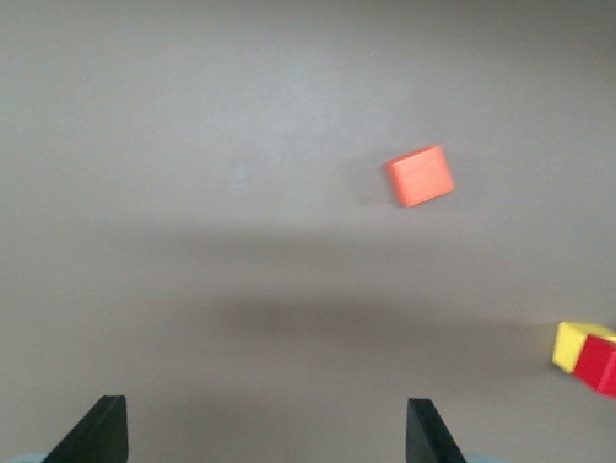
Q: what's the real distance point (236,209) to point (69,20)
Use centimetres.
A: 27.4 centimetres
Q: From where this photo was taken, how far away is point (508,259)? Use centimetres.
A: 56.2 centimetres
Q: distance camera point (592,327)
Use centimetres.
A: 56.4 centimetres
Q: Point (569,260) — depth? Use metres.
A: 0.564 metres
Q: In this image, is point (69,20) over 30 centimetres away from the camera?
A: yes
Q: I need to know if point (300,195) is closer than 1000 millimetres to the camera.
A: yes
